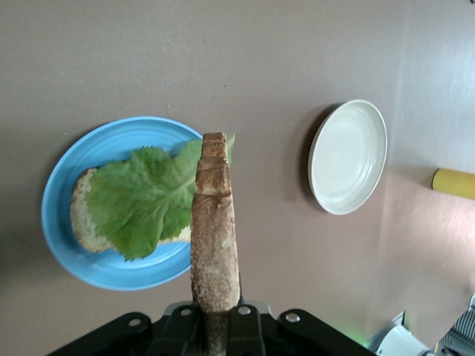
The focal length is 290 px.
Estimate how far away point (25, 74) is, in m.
0.254
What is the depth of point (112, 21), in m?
0.281
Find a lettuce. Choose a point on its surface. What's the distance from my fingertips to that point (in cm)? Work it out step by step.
Where the fingertips would meet: at (221, 289), depth ≈ 16.4 cm
Lettuce: at (145, 196), depth ≈ 30.1 cm
Ahead = object depth - fingertip depth = 30.1 - 16.4 = 13.7 cm
Right of the fingertips ≈ -8.9 cm
Down from the fingertips ≈ -4.6 cm
Straight-line distance = sqrt(ahead^2 + right^2 + down^2) = sqrt(13.7^2 + (-8.9)^2 + (-4.6)^2) = 17.0 cm
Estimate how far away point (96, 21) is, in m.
0.274
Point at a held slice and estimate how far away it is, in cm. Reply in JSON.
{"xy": [215, 222], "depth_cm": 12.5}
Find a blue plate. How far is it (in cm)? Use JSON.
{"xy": [56, 222], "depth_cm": 27.8}
